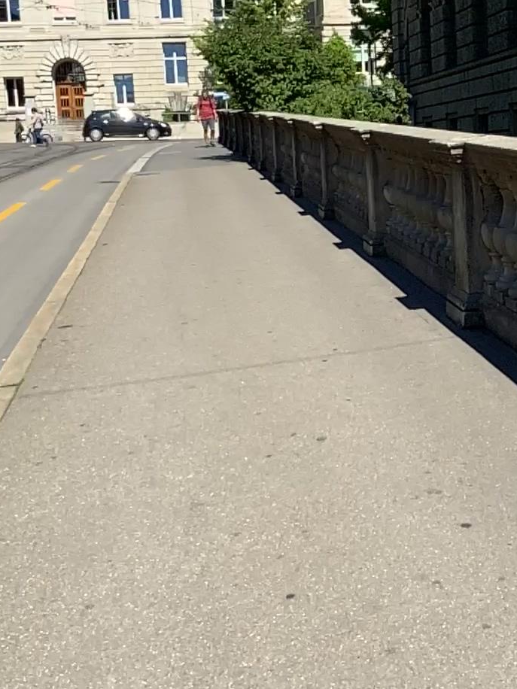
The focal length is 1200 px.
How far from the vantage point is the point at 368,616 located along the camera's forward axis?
126 inches

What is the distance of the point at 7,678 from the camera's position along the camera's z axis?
311 centimetres

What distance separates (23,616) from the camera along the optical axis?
11.3ft

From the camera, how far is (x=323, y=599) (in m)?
3.33

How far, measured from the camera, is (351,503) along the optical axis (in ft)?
13.0

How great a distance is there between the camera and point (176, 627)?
328cm
